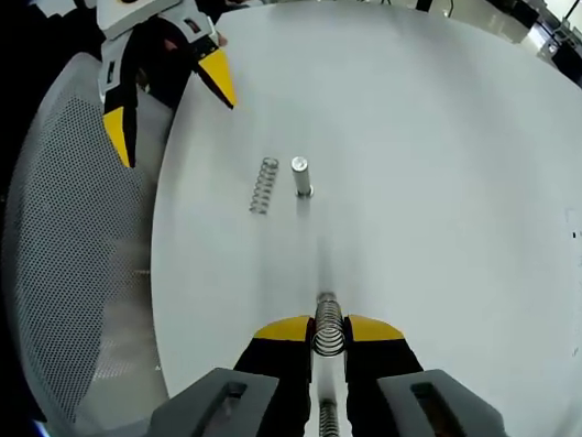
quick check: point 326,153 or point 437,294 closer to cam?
Point 437,294

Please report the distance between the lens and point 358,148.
219 mm

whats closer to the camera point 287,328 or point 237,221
Point 287,328

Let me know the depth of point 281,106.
242 mm

